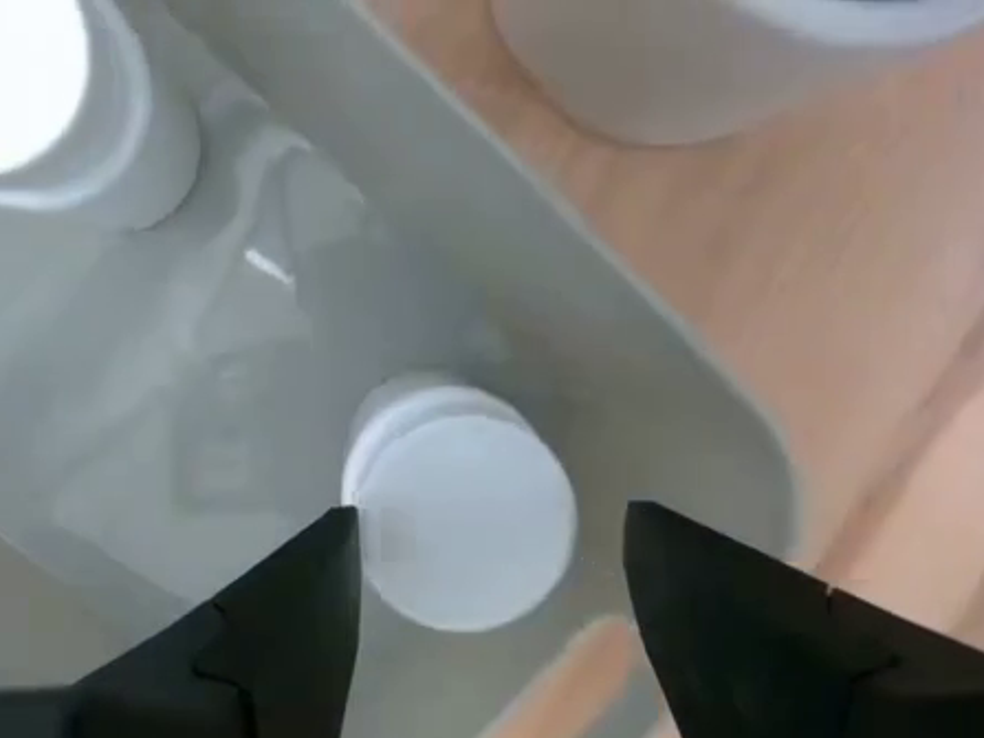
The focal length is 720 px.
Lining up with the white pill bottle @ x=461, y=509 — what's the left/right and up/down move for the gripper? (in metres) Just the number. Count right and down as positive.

-0.004, -0.001

